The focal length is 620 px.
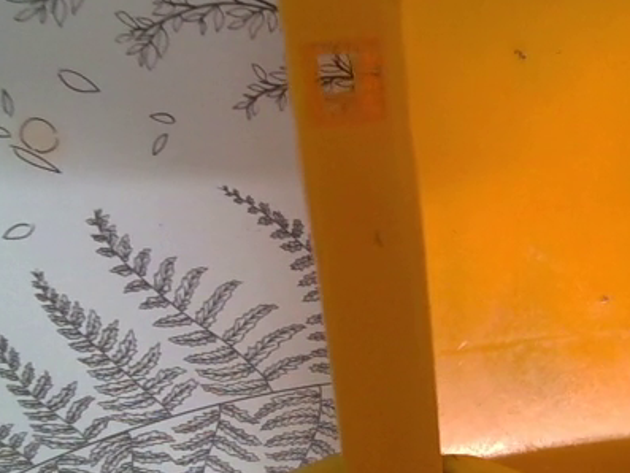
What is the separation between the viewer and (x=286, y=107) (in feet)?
0.436

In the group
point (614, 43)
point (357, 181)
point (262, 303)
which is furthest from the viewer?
point (262, 303)

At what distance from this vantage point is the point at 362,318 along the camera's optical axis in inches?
2.39

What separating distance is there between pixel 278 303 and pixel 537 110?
2.80 inches

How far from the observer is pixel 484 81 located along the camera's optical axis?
0.125 m

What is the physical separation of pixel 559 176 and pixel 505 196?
12mm

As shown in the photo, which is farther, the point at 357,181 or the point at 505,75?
the point at 505,75

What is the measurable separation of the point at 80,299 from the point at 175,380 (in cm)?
2.8

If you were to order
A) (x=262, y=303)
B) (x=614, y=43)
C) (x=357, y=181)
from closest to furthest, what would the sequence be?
(x=357, y=181) < (x=614, y=43) < (x=262, y=303)

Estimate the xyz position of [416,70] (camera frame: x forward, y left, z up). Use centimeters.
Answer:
(12.5, -2.1, 3.4)

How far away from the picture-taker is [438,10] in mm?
122

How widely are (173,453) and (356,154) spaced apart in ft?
0.397

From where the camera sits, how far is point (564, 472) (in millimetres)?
147

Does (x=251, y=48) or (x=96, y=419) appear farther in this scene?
(x=96, y=419)

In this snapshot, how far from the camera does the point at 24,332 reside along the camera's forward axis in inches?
5.84

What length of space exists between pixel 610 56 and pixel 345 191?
0.308ft

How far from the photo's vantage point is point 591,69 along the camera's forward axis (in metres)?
0.124

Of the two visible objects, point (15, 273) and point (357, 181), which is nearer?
point (357, 181)

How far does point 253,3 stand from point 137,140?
37 millimetres

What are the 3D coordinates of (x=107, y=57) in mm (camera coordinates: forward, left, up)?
(133, 42, 36)

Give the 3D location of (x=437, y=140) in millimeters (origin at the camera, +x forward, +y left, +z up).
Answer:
(128, -26, 20)

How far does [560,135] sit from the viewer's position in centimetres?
12.7

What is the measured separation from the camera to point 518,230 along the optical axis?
13.2 centimetres
